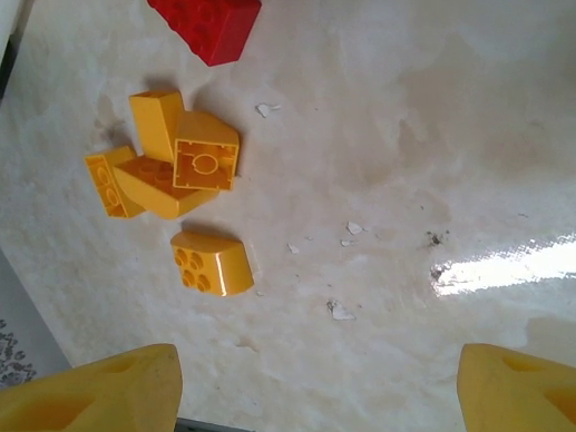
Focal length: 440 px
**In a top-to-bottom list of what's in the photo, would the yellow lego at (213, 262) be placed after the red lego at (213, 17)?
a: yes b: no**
a: yes

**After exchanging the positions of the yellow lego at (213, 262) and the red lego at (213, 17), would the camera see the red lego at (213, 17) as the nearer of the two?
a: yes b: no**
b: no

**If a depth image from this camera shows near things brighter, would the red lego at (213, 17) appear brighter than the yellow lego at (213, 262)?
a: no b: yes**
b: yes

